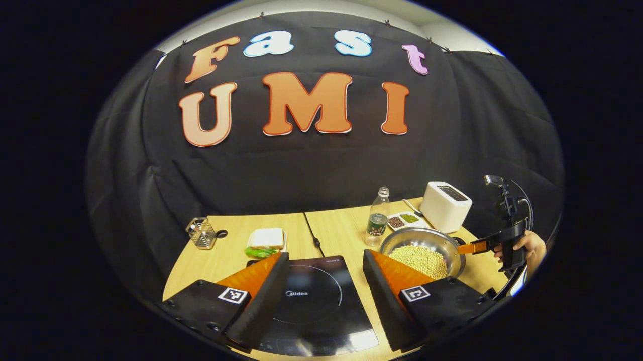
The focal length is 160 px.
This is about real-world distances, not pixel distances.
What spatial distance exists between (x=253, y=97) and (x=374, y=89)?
0.51 metres

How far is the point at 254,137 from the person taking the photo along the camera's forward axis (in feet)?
1.94

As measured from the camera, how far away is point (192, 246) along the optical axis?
420 mm

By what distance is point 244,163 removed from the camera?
628mm

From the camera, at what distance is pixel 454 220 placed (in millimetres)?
371

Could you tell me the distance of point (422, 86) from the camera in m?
0.56

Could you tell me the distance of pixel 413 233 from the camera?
441 millimetres

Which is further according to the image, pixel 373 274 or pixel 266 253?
pixel 266 253

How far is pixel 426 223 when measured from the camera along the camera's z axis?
0.52m

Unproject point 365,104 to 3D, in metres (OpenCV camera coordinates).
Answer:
(0.188, -0.377, 0.589)

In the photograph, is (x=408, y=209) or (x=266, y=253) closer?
(x=266, y=253)

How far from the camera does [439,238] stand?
0.40m

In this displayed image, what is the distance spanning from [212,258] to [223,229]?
186mm

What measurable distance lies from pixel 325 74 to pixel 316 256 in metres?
0.77

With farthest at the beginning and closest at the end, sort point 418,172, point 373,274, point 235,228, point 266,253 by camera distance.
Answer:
point 418,172
point 235,228
point 266,253
point 373,274

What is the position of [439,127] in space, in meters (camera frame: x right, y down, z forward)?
(0.668, -0.353, 0.672)

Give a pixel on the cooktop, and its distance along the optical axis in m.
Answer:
[321,300], 0.256 m

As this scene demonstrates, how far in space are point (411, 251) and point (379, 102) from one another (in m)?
0.67
